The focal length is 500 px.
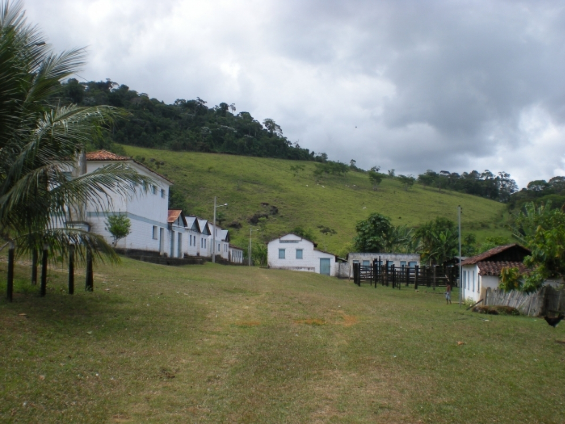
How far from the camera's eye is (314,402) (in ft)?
23.3

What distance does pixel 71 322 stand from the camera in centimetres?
957

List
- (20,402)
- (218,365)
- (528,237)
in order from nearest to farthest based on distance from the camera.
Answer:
(20,402) < (218,365) < (528,237)

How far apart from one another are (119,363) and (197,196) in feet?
238

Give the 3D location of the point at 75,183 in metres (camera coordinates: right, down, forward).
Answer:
(-4.17, -0.57, 10.13)

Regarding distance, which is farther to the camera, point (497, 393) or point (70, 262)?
point (70, 262)

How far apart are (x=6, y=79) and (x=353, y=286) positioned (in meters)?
26.9

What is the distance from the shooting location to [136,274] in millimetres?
20018

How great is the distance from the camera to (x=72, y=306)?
1087cm

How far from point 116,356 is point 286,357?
2.97 m

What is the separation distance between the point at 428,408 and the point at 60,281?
1111 centimetres

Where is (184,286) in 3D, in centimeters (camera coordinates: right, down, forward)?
(-354, 266, 1805)

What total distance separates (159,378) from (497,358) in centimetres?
659

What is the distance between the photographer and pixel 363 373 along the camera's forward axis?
335 inches

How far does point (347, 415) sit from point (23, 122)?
28.0 ft

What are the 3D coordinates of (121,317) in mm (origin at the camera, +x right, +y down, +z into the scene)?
(-3440, 2250, 10752)

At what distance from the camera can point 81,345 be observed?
8392mm

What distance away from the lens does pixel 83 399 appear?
21.1 ft

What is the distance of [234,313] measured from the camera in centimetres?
1295

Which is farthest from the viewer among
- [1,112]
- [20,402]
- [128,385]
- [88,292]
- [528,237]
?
[528,237]

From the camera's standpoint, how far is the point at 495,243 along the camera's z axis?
4555cm

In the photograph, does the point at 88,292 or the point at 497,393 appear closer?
the point at 497,393

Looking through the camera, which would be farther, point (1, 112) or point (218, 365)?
point (1, 112)
